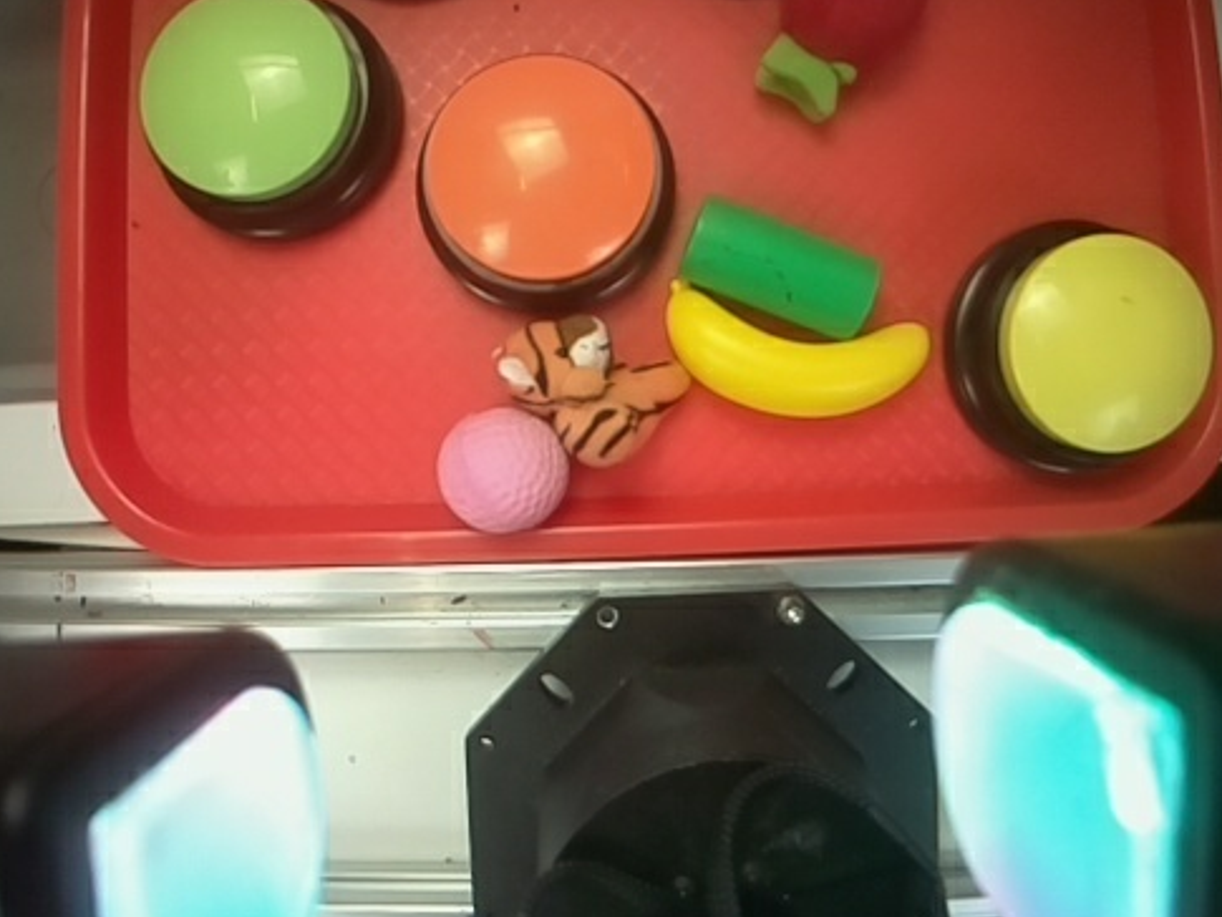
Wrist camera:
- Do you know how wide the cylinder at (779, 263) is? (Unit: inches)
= 1.2
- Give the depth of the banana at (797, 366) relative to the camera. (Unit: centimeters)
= 26.9
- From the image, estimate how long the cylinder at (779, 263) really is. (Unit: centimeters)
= 6.3
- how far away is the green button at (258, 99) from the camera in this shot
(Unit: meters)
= 0.261
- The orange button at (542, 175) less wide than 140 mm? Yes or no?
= Yes.
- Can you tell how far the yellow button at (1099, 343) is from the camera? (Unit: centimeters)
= 25.9
